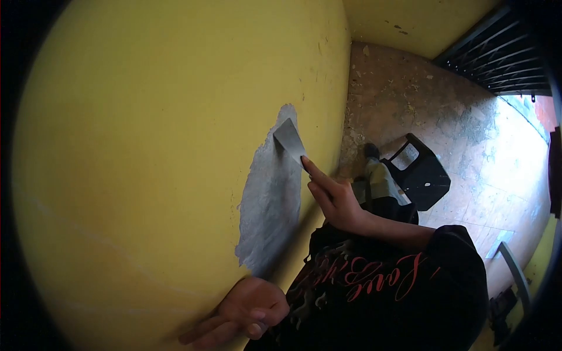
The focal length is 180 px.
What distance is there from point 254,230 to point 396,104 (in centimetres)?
130.1

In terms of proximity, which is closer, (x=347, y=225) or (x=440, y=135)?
(x=347, y=225)

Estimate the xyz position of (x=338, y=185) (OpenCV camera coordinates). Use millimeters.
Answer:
(84, 22, 289)

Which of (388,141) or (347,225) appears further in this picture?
(388,141)

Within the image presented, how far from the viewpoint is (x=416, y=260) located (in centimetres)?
20.2

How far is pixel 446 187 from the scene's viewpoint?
70.2 cm

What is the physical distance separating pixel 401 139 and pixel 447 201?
0.743 m

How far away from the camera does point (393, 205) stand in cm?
43.5

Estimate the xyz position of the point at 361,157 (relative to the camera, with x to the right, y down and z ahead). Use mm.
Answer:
(563, -114, 1286)

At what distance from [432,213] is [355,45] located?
1523mm

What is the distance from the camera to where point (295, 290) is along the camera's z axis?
31.6 centimetres

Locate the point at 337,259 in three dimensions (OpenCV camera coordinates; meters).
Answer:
(0.095, 0.166, 0.306)

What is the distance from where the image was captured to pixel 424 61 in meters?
0.834

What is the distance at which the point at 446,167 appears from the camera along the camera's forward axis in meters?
1.018

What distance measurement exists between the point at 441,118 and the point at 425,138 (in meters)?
0.231

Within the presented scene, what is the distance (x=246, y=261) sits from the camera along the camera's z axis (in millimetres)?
247

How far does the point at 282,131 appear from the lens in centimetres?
26.7

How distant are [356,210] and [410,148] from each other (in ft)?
3.817

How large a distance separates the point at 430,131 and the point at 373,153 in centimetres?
51.4

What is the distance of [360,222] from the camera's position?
28.9 centimetres
